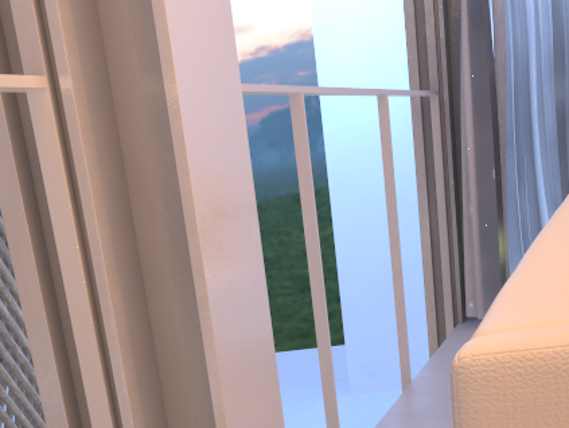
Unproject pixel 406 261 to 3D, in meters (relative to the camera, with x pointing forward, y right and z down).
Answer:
(9.04, 0.93, 0.37)

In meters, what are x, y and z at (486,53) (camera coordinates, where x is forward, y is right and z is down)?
(2.53, 0.39, -0.29)

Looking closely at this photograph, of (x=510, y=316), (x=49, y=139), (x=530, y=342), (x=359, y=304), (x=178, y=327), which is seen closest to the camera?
(x=530, y=342)

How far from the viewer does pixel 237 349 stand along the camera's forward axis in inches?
35.9

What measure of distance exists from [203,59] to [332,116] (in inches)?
324

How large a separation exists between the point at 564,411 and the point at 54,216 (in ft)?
2.10

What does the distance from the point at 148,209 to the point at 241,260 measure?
0.28 ft

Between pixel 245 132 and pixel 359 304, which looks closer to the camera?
pixel 245 132

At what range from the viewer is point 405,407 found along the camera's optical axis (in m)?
1.88

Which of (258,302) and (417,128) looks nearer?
(258,302)

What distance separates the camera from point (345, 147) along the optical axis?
29.9 feet

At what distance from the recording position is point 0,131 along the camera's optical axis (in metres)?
0.90

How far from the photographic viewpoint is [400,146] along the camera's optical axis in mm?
9006

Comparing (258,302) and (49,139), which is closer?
(49,139)

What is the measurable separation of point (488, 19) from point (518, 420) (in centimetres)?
235

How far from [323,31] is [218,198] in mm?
8285

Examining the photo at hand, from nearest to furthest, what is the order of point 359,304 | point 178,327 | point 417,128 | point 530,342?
point 530,342 < point 178,327 < point 417,128 < point 359,304

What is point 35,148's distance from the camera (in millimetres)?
916

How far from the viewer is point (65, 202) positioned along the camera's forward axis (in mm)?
885

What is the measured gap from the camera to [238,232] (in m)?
0.95

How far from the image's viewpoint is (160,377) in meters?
0.95

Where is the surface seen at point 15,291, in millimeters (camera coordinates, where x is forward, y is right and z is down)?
(4439, -1037, 268)

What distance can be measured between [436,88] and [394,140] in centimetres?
637
